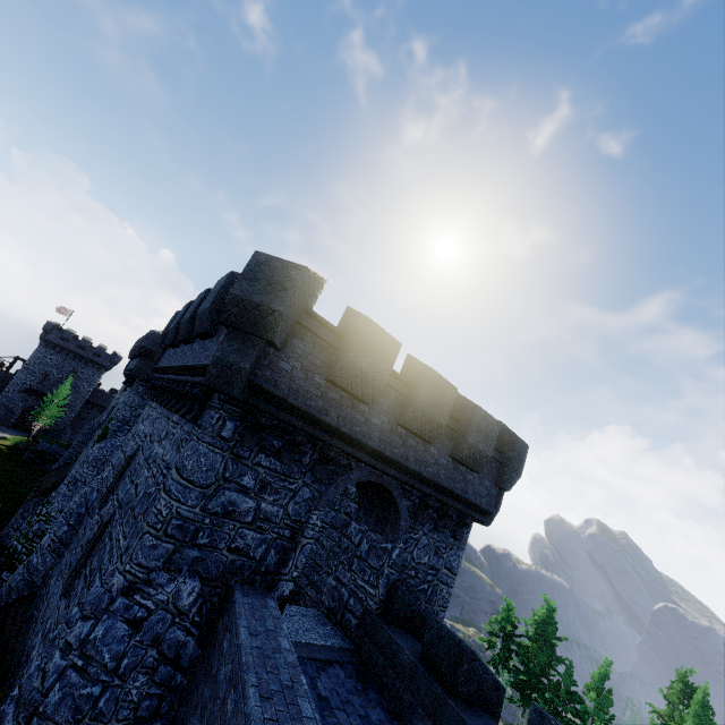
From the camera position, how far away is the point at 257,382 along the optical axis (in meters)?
7.66

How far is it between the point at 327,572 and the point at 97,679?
30.1 ft

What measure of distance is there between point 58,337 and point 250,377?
71675 mm

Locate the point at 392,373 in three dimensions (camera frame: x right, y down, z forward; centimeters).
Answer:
(83, 30, 999)

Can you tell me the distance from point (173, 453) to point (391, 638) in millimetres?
6820

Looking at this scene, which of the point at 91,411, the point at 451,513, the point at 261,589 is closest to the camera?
the point at 261,589

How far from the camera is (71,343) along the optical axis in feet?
201

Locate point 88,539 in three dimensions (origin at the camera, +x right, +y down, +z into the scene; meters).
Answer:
(-7.73, 5.01, 10.24)

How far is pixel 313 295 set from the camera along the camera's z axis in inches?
338

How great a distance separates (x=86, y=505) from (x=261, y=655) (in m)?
11.0

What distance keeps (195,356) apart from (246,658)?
7.13 metres

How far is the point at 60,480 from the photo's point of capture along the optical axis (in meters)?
23.2

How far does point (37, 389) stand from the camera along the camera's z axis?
59094 mm

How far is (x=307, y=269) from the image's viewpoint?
786cm

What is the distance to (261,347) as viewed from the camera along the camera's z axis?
7.61 m

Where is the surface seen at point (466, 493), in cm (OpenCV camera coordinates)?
(335, 423, 1173)

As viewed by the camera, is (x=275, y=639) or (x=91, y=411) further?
(x=91, y=411)

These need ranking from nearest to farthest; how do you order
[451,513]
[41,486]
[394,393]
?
[394,393]
[451,513]
[41,486]

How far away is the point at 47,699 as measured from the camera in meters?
5.79

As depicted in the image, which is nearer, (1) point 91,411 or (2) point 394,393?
(2) point 394,393

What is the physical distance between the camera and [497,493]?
1273 centimetres

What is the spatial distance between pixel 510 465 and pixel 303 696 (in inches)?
390

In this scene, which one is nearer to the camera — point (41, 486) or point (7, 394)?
point (41, 486)
